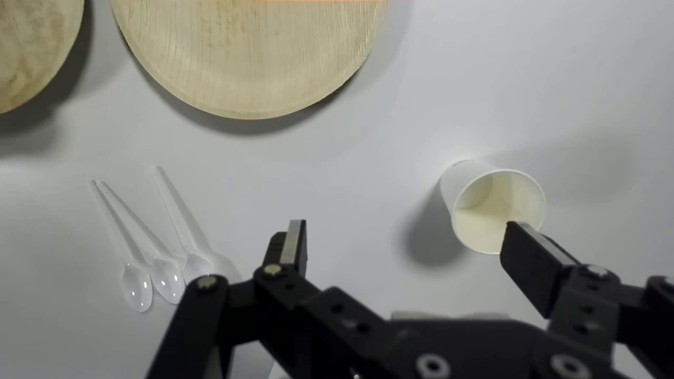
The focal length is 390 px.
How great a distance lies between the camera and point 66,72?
37.9cm

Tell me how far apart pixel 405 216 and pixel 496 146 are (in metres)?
0.12

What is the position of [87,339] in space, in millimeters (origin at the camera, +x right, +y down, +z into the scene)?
(-311, 185, 481)

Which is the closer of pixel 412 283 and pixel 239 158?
pixel 239 158

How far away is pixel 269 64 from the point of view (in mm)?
369

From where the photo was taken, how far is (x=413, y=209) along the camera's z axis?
1.382 ft

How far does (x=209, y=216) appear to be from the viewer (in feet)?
1.40

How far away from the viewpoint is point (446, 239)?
43.3cm

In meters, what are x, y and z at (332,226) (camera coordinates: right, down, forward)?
(-0.006, 0.040, 0.429)

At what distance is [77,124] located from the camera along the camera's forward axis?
1.296 feet

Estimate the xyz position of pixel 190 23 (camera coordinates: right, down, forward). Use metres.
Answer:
(-0.137, -0.156, 0.360)

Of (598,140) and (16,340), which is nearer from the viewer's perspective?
(598,140)

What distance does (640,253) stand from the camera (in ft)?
1.43

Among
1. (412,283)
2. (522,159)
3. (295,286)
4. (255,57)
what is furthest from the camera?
(412,283)

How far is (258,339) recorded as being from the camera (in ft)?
0.39

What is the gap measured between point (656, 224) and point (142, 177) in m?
0.56

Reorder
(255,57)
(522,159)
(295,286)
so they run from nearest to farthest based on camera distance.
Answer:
(295,286)
(255,57)
(522,159)

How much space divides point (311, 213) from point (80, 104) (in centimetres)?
25.8

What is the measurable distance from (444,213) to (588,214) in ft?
0.51

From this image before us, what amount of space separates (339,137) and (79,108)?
26.4cm

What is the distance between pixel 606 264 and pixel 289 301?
0.47 m

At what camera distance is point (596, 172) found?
406 millimetres

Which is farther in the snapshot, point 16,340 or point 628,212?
point 16,340
